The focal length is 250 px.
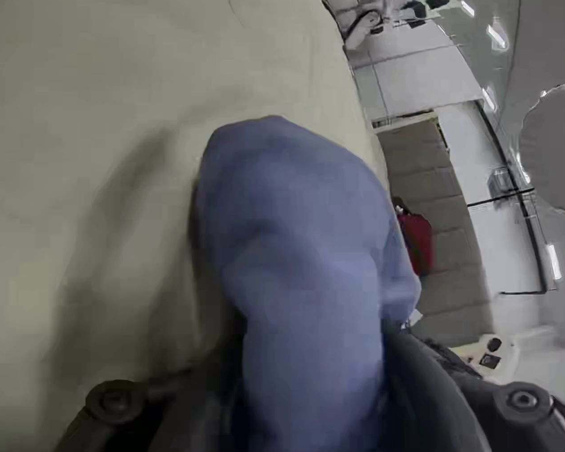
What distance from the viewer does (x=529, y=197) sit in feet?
14.316

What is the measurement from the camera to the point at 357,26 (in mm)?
1847

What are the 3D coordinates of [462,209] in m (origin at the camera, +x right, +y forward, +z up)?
(0.774, 0.909, 0.051)

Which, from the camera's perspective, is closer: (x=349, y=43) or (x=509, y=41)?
(x=349, y=43)

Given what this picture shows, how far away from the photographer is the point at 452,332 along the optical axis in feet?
2.600

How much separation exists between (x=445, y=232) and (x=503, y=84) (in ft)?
29.447

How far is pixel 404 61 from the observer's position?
256.0 cm

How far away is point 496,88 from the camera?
5.617 metres

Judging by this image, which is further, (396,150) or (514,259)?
(514,259)

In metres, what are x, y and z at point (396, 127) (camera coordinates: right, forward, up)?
(0.619, 1.221, 0.537)

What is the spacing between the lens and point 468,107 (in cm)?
573.3

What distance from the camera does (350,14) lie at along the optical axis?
313.5 centimetres

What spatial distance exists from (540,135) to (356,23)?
1.945 m

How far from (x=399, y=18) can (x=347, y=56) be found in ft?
5.008

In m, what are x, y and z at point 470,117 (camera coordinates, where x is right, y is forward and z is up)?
(5.561, 5.642, 3.139)

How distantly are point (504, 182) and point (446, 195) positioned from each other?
6.536 meters

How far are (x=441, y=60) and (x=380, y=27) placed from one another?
1156mm

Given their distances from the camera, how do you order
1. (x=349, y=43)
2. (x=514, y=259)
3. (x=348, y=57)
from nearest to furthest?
(x=349, y=43)
(x=348, y=57)
(x=514, y=259)

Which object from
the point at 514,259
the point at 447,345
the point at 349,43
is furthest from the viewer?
the point at 514,259

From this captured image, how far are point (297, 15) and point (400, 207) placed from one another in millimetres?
876

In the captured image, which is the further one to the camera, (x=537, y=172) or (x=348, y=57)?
(x=348, y=57)

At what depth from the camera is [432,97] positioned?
2.283 m

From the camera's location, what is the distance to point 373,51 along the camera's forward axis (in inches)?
111.50
